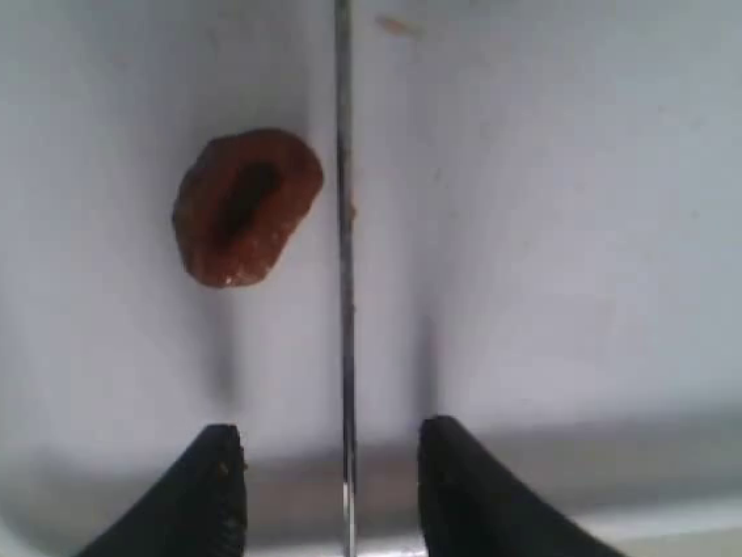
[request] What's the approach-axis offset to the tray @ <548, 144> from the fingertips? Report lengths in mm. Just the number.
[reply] 16
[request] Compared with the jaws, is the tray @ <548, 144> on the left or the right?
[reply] right
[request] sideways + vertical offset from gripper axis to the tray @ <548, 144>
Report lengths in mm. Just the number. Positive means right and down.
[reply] (39, -57)
